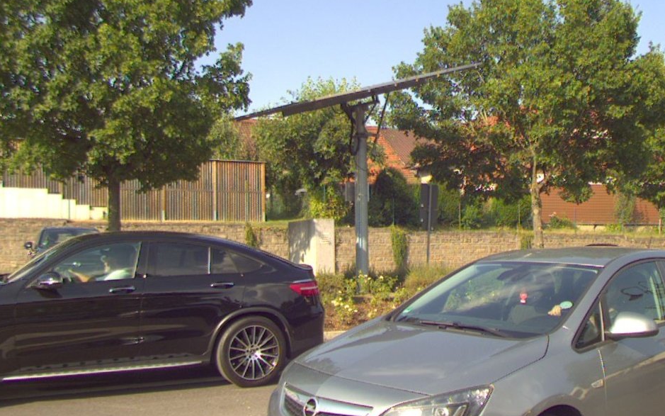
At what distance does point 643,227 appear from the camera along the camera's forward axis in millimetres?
37498

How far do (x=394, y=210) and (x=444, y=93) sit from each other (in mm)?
14027

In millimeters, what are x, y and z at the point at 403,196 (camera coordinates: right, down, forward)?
(3241, -474, 31613)

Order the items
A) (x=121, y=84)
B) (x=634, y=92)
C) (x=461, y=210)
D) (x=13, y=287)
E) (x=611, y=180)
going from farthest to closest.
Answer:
1. (x=461, y=210)
2. (x=611, y=180)
3. (x=634, y=92)
4. (x=121, y=84)
5. (x=13, y=287)

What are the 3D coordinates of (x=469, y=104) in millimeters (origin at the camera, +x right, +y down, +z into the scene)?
(3494, -2531, 17793)

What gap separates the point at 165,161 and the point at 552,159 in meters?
8.56

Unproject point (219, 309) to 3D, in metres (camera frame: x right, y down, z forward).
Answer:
(-1.14, 1.00, 7.22)

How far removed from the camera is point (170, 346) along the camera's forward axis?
7.09 metres

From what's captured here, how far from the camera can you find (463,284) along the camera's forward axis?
205 inches

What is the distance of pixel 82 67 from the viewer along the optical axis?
12479 mm

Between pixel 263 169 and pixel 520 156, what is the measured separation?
13.8 metres

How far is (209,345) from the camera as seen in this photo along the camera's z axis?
727 cm

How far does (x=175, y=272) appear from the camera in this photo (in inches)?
282

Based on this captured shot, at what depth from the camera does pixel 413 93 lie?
1841 cm

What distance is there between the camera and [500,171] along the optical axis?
18748 mm

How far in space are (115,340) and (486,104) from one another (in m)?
12.8

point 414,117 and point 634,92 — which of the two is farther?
point 414,117

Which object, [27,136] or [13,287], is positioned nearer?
[13,287]

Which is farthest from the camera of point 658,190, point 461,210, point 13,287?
point 461,210

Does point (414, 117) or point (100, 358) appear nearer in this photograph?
point (100, 358)

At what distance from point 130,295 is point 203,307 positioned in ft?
2.30

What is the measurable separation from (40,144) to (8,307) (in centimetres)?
633

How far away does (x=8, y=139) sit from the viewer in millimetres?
14260
